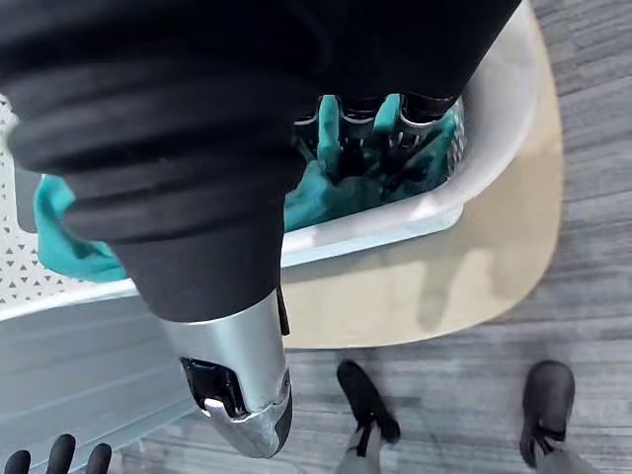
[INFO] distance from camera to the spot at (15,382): 36.0 cm
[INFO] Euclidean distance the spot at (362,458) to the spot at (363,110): 61.8 cm
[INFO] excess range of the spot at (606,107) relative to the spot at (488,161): 35.8 cm
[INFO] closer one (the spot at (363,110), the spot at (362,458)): The spot at (363,110)
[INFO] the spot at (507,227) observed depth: 17.3 cm
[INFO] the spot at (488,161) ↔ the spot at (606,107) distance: 58.0 cm
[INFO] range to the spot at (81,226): 5.1 cm
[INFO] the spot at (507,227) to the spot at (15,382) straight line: 54.4 cm
